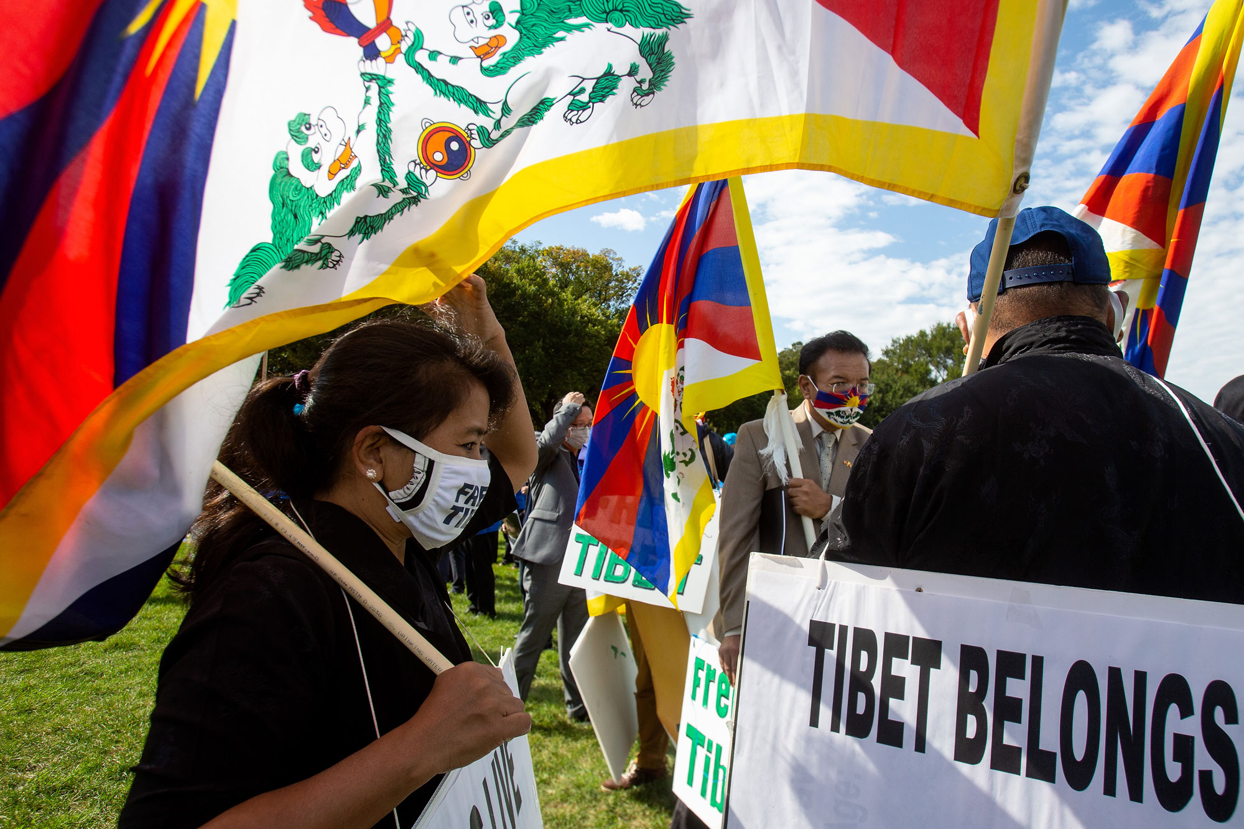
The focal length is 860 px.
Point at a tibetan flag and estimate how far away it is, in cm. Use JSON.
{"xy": [675, 384], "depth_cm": 195.6}
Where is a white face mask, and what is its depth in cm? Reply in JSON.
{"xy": [436, 493], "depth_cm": 117.5}
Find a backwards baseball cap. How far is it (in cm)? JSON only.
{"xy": [1029, 228], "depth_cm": 119.8}
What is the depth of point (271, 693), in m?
0.925
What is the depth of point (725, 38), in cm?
107.8
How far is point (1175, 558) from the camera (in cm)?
102.0
